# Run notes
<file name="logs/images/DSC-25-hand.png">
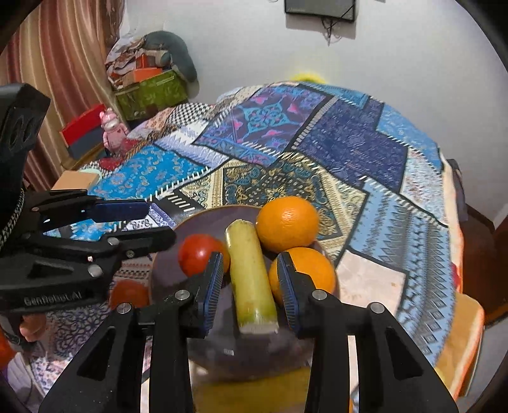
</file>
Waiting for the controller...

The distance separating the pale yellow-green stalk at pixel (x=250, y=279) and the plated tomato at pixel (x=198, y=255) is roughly 0.050m.
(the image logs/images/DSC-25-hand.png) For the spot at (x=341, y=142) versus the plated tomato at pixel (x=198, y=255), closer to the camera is the plated tomato at pixel (x=198, y=255).
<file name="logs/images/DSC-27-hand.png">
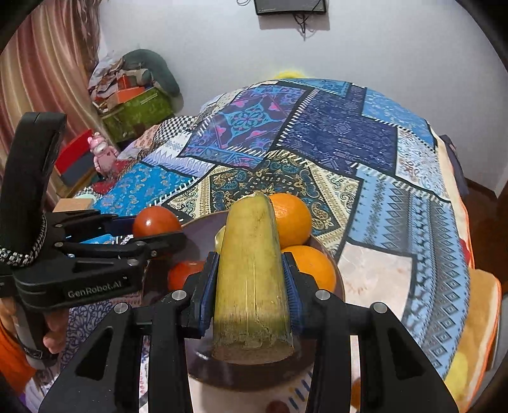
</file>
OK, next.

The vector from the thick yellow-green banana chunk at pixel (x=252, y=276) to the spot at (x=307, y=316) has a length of 0.032m.
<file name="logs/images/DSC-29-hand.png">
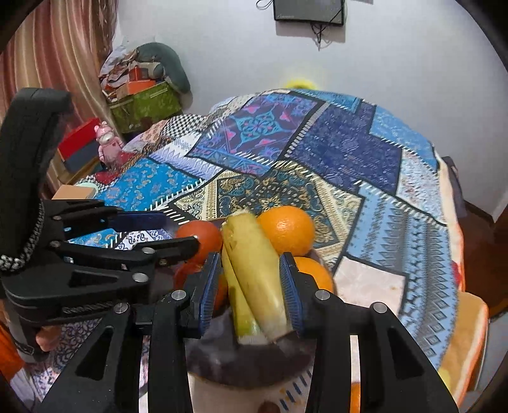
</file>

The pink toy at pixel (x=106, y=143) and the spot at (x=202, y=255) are 0.880m apart.
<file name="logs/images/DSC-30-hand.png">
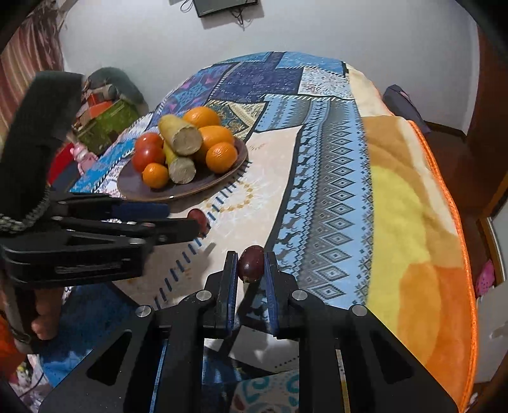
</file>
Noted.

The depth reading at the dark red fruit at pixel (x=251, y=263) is 0.118m.
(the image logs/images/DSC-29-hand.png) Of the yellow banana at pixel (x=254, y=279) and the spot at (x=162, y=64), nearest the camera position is the yellow banana at pixel (x=254, y=279).
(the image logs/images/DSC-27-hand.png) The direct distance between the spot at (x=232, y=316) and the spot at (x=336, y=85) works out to 0.561m.
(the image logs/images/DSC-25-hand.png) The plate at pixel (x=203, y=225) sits 0.223m from the camera.
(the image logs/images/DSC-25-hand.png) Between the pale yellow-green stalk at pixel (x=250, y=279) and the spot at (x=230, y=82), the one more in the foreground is the pale yellow-green stalk at pixel (x=250, y=279).
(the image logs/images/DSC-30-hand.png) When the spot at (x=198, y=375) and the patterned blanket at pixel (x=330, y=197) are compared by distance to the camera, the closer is the spot at (x=198, y=375).
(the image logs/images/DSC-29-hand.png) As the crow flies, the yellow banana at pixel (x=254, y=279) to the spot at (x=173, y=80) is 1.567m.
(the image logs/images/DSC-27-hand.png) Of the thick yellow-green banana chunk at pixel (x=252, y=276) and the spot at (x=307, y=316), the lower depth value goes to the spot at (x=307, y=316).
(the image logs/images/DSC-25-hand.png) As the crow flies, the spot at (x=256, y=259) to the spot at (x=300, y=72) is 1.255m.
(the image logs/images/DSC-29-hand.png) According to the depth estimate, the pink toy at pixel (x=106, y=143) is 0.698m from the camera.
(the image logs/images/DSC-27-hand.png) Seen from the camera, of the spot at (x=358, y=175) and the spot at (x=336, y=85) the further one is the spot at (x=336, y=85).
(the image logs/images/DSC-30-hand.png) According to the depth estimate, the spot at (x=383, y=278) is 0.116m from the camera.
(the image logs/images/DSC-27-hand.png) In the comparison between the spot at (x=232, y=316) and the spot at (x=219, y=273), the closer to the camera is the spot at (x=232, y=316).
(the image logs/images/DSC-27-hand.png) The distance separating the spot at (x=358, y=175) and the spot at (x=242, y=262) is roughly 0.250m.
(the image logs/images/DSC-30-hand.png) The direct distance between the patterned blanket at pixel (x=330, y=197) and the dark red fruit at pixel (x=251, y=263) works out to 0.102m.
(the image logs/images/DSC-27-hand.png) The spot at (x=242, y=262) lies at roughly 0.098m from the camera.
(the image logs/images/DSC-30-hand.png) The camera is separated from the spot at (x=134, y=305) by 0.139m.
